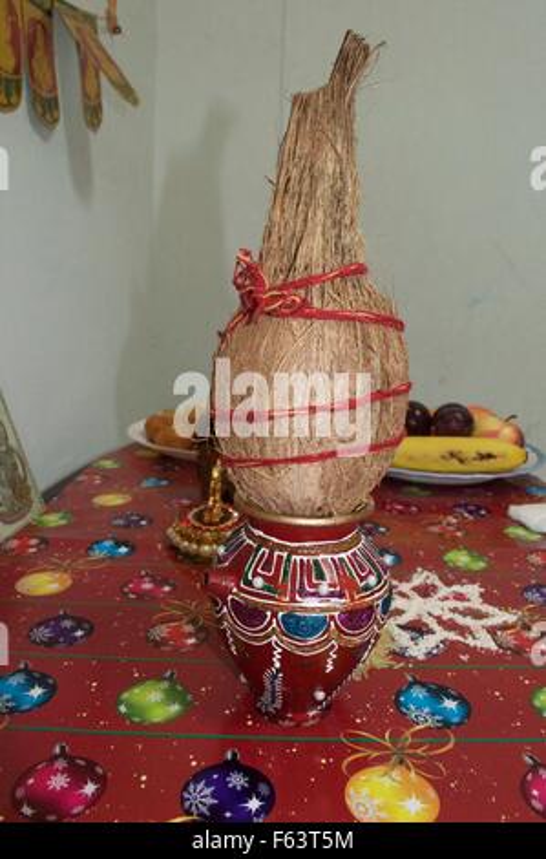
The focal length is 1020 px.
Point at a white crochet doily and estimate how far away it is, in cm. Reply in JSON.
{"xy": [442, 616], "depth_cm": 70.9}
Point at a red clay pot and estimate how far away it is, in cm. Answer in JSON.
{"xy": [300, 609], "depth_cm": 56.4}
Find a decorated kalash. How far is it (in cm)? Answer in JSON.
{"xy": [311, 483], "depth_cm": 56.5}
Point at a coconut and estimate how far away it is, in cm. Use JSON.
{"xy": [318, 342], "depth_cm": 55.3}
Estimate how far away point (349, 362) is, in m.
0.556
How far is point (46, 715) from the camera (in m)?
0.579
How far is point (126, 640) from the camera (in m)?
0.659
